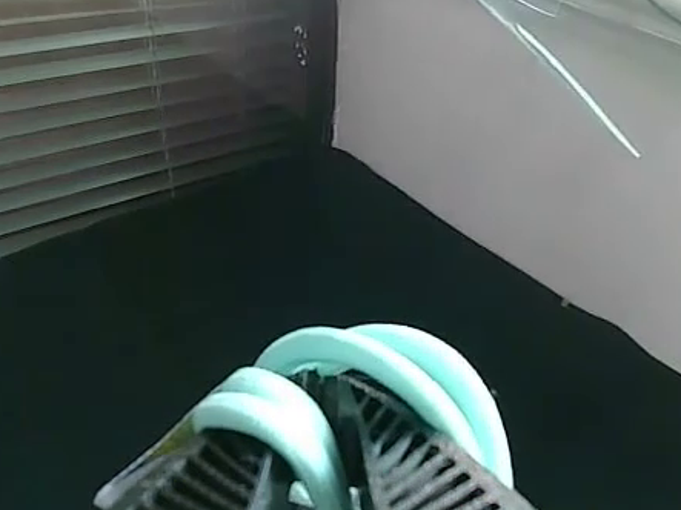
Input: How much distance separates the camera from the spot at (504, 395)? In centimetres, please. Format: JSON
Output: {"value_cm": 52.0}
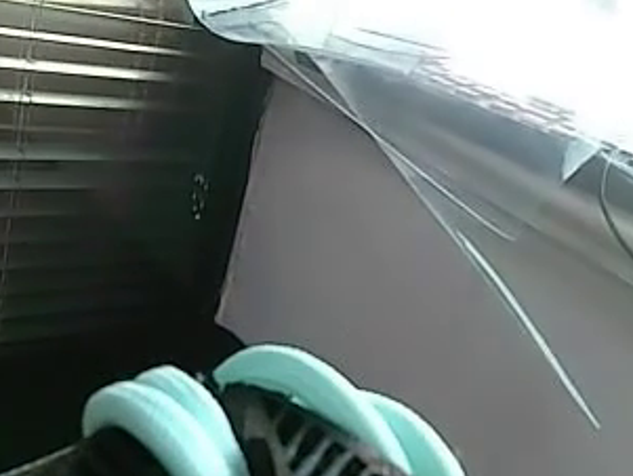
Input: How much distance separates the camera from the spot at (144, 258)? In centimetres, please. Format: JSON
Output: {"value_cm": 81.1}
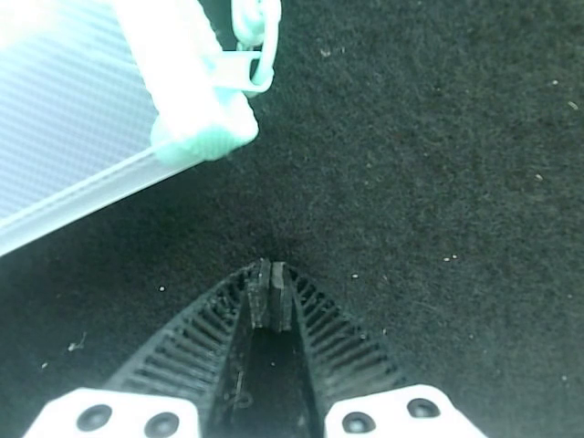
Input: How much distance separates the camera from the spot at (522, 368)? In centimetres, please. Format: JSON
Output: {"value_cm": 14.5}
